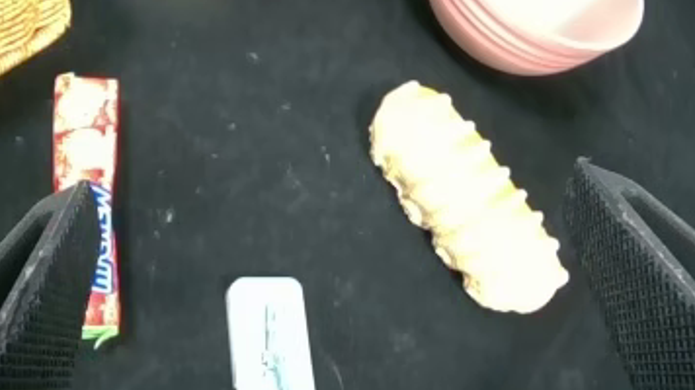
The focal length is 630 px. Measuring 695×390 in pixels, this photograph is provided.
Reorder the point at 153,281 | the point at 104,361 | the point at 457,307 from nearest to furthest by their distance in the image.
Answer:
1. the point at 104,361
2. the point at 153,281
3. the point at 457,307

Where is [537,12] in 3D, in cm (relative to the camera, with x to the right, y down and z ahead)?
(13.1, -12.7, 45.9)

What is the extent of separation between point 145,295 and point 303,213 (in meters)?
0.095

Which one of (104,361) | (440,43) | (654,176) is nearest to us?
(104,361)

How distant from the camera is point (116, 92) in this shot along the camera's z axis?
11.76 inches

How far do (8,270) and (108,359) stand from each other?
193 millimetres

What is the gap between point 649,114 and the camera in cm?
50.1

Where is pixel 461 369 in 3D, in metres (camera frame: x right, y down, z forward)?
(0.059, 0.092, 0.335)

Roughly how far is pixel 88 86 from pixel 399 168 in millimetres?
169

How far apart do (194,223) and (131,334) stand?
0.207ft

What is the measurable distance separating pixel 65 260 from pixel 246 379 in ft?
0.632

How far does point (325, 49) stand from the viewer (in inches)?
15.55

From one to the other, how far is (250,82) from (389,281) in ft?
0.448

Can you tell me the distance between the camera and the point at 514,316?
1.199 ft

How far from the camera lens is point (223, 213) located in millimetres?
316

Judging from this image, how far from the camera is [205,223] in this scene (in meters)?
0.309

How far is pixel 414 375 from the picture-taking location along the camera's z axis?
32.2 centimetres

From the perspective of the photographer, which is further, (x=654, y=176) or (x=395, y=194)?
(x=654, y=176)

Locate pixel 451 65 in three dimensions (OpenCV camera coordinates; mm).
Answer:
(69, -87, 437)

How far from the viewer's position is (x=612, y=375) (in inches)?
14.83

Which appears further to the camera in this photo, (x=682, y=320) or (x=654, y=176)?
(x=654, y=176)

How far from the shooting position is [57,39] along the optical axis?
0.318 metres

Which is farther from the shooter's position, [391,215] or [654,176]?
[654,176]
